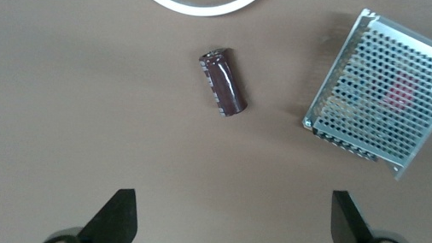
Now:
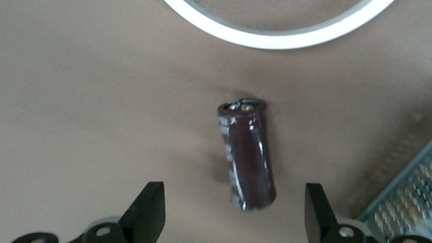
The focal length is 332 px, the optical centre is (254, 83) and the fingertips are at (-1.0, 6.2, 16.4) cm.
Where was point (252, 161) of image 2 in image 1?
[224, 84]
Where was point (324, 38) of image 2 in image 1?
out of view
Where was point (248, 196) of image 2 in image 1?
[226, 107]
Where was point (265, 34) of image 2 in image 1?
[217, 6]
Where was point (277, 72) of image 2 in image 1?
[232, 28]
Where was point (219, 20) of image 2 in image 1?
[189, 4]
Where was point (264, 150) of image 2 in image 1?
[231, 76]
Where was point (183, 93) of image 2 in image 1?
[179, 54]
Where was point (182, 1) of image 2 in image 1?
out of view
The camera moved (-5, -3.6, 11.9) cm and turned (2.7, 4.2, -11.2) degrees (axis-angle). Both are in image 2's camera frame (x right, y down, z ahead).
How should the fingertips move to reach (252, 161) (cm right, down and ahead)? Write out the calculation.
Same point in image 1: (224, 84)
Lens distortion: small
Without the rotation = (224, 84) rotated by (-2.7, -4.2, 11.2) degrees = (198, 91)
Parallax in y = 91 - 161 = -70 px
Pixels from centre = 91 - 83 = 8 px
Depth = (focal length · move down - pixels from centre · move ahead) / parallax = (332 · (-3.6) - 8 · 11.9) / (-70) = (-1195.2 - 95.2) / (-70) = -1290.4 / (-70) = 18.4 cm
Right of the camera = (x - centre x) · depth / focal length = (252 - 254) · 18.4 / 332 = -0.1 cm
Down from the camera = (y - centre y) · depth / focal length = (161 - 83) · 18.4 / 332 = 4.3 cm
Offset = (right, down, depth) - fingertips = (-0.1, 4.3, 18.4) - (-1.0, 6.2, 16.4) = (0.9, -1.9, 2.0) cm
Between the fingers? no
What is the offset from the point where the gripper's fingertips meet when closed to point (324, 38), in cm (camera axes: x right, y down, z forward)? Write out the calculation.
Same point in image 1: out of view, so can't triangulate
Depth ≈ 17.4 cm
Right of the camera = (x - centre x) · depth / focal length = (324 - 254) · 17.4 / 332 = 3.7 cm
Down from the camera = (y - centre y) · depth / focal length = (38 - 83) · 17.4 / 332 = -2.4 cm
Offset = (right, down, depth) - fingertips = (3.7, -2.4, 17.4) - (-1.0, 6.2, 16.4) = (4.7, -8.6, 1.0) cm
Between the fingers? no
